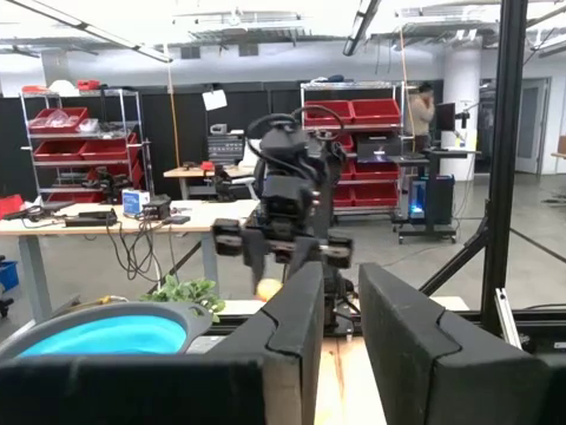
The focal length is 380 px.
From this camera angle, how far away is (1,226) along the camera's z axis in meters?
2.246

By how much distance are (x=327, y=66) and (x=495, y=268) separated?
15.469 ft

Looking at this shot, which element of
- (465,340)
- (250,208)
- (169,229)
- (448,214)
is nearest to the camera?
(465,340)

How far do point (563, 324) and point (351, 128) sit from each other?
3.888 metres

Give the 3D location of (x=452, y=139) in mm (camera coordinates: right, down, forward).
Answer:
(1719, -735, 3767)

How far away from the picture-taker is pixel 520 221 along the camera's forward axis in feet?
14.720

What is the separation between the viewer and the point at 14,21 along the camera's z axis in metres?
4.618

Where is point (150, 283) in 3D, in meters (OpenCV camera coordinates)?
(-1.108, 0.601, 3.271)

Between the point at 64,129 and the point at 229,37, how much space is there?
7.553 feet

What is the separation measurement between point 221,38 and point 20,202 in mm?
3414

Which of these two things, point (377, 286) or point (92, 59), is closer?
point (377, 286)

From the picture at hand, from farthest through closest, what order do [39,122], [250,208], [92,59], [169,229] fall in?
[92,59], [39,122], [250,208], [169,229]

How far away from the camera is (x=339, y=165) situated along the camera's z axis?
80.5 cm

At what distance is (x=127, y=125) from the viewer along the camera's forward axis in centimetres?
480.3

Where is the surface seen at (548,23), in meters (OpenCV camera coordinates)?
(3.365, -2.397, 4.597)

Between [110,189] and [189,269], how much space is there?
3.102 feet

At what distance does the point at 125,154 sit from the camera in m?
4.720

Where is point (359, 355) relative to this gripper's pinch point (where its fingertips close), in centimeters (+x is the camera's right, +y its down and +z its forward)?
(13.6, 26.7, 64.3)

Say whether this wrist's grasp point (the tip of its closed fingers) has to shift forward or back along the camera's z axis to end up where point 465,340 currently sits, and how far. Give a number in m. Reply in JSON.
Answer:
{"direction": "back", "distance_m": 0.048}

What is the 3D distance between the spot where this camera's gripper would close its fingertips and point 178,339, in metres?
0.391

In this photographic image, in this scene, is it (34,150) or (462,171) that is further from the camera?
(34,150)

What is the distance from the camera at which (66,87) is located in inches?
183.41

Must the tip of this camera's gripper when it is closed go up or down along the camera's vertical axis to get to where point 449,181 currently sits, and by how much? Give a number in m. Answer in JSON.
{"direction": "up", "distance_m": 0.354}

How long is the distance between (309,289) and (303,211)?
39.5cm

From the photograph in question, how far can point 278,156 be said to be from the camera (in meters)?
0.503

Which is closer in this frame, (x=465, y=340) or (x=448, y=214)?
(x=465, y=340)

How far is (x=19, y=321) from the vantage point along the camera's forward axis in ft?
9.214
